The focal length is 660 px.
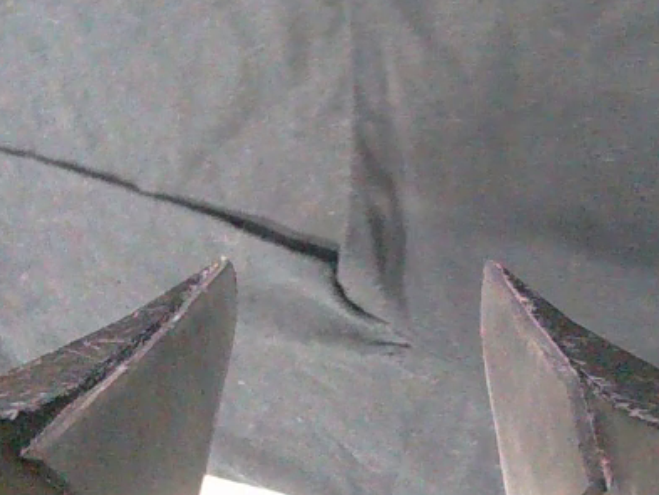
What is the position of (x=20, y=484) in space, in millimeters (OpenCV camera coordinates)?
(-29, 22, 66)

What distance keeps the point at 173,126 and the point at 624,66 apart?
139 mm

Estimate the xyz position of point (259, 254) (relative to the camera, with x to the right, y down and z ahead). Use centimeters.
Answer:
(-2.3, 0.2, 22.1)

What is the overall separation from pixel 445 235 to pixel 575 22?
0.221ft

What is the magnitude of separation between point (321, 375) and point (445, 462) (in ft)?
0.17

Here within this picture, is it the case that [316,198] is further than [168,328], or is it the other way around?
[316,198]

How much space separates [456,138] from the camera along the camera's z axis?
17.0 centimetres

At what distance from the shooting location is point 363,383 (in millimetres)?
224

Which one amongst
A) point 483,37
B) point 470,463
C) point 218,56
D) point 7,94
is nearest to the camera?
point 483,37

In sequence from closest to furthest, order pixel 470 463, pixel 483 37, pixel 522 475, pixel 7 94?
pixel 522 475
pixel 483 37
pixel 470 463
pixel 7 94

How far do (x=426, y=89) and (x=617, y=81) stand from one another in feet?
0.15

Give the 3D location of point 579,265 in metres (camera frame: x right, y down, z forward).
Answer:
(0.065, 0.005, 0.169)

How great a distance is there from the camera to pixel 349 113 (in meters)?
0.18

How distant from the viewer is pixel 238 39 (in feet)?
0.62

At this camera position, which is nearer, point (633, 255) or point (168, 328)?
point (168, 328)

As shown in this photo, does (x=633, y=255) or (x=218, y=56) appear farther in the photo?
(x=218, y=56)

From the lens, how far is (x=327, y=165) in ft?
0.63

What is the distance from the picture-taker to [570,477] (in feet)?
0.25

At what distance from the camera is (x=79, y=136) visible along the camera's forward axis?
24.0 cm

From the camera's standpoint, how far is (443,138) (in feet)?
0.56

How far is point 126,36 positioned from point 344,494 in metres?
0.18

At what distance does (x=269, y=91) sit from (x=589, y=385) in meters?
0.14

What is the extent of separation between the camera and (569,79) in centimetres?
14.9
